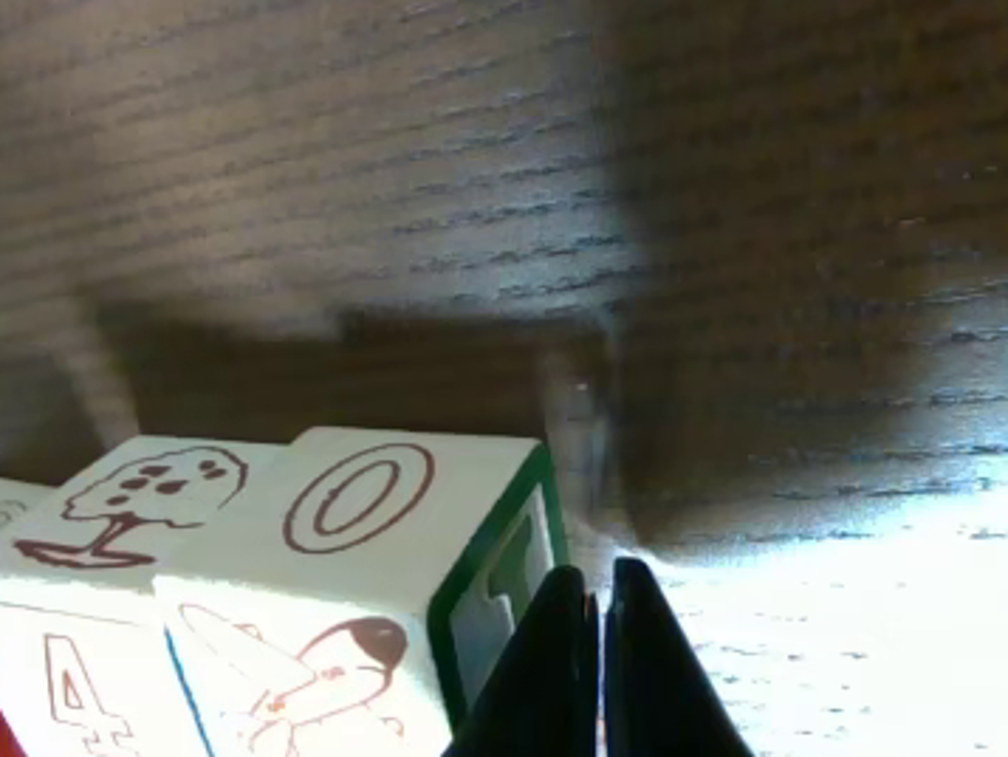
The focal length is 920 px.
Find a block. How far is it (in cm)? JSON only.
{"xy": [348, 591], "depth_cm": 8.2}
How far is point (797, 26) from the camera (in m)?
0.078
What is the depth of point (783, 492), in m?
0.096
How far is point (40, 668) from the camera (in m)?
0.098
